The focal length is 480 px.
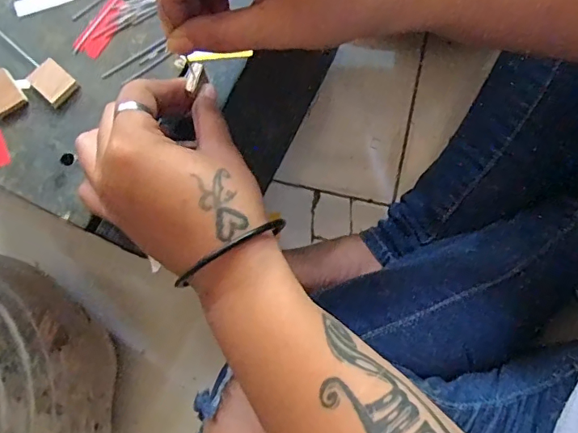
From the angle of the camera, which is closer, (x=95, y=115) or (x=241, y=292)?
(x=241, y=292)

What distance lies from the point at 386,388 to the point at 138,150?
15.8cm

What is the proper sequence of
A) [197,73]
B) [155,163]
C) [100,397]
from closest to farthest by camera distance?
[155,163] < [197,73] < [100,397]

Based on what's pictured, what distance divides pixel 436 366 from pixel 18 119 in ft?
0.977

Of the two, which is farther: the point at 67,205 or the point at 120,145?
the point at 67,205

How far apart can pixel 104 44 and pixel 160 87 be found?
3.11 inches

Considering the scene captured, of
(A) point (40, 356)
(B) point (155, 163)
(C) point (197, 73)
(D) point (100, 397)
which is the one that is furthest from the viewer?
(D) point (100, 397)

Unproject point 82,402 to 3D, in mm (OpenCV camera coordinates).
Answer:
(-147, 134, 352)

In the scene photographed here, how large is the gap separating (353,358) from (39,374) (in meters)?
0.221

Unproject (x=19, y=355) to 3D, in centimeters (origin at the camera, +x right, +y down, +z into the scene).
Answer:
(-17.0, 8.8, 31.4)

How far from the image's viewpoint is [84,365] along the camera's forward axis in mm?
369

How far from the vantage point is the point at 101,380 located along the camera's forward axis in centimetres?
38.2

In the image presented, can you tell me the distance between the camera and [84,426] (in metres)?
0.352

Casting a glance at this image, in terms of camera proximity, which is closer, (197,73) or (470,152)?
(197,73)

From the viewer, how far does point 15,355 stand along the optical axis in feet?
1.015

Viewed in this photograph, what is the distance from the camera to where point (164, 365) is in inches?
18.37

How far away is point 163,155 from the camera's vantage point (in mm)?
221

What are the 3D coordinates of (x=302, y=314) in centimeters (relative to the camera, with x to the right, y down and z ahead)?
(0.7, 4.6, 22.3)

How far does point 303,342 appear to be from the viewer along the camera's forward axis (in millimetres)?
217

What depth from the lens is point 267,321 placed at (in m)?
0.217

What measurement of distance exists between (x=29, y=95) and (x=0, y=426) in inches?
7.52

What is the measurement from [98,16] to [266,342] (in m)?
0.230

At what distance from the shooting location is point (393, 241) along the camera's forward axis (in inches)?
16.27
